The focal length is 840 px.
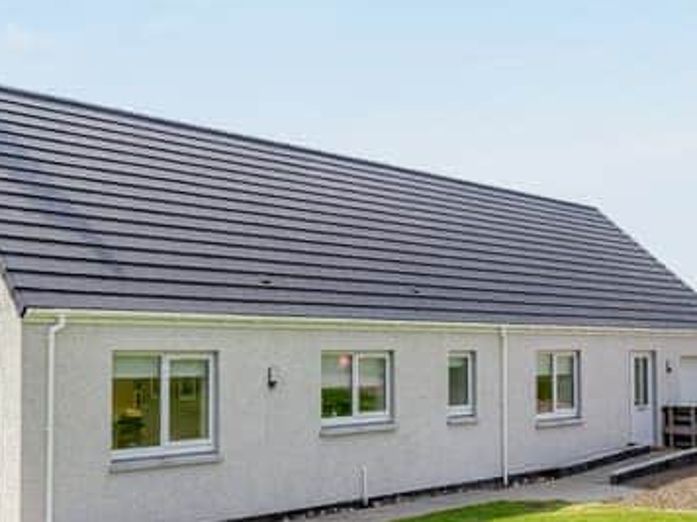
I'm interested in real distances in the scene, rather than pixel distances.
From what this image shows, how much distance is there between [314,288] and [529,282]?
7751 mm

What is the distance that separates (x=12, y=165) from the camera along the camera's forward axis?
13.2 m

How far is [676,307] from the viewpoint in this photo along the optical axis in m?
25.6

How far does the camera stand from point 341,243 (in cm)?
1723

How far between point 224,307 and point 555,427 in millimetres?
9657

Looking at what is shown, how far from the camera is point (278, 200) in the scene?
1730 centimetres

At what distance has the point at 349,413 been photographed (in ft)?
49.9

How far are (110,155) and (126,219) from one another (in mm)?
2004

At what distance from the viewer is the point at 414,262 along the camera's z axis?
1829 cm

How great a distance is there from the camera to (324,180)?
19360 mm

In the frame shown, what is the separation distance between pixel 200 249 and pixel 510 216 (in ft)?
41.2

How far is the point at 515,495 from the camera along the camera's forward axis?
16.6 metres

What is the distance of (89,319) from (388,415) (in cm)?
654

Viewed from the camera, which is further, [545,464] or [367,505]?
[545,464]

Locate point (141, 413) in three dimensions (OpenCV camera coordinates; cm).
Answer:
(-313, 230, 1219)

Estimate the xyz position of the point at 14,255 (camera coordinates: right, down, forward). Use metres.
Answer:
(-4.73, -0.09, 11.39)

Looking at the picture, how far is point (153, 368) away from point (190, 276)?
67.7 inches

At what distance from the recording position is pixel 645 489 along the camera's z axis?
664 inches

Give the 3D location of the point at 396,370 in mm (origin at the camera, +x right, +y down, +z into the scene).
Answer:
(857, 2105, 15983)
